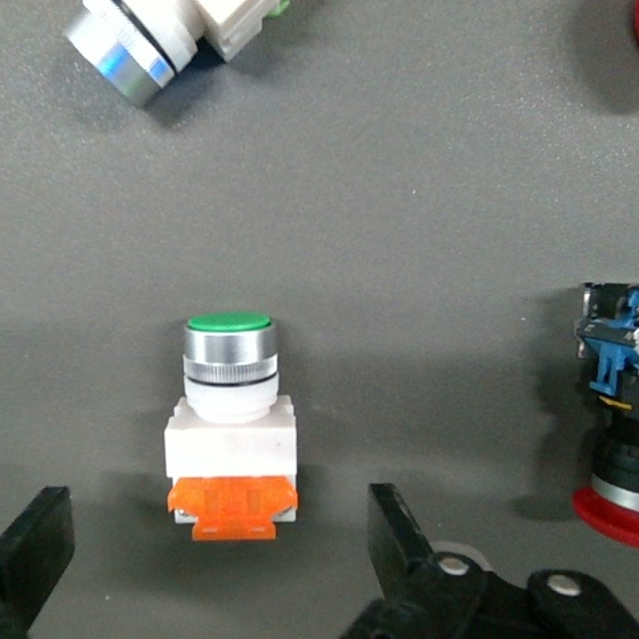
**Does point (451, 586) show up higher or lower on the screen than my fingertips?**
Point (451, 586) is lower in the picture.

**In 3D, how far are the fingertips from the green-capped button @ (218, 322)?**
It's 0.065 meters.

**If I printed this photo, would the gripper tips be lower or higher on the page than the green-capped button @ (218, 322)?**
The gripper tips are lower in the photo.

